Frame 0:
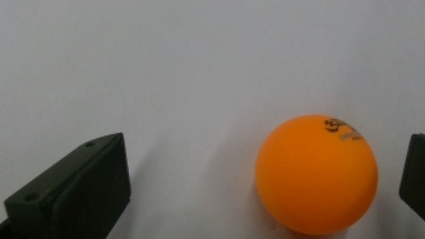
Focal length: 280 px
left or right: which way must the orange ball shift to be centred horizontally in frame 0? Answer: left
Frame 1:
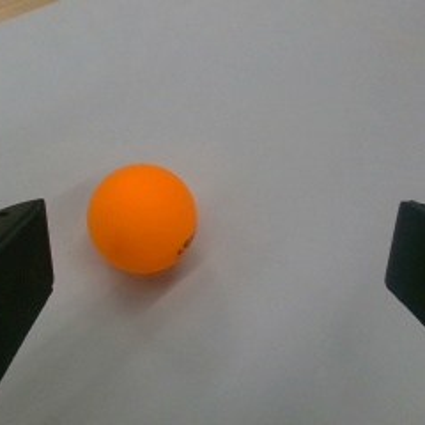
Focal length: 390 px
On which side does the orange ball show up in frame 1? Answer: left
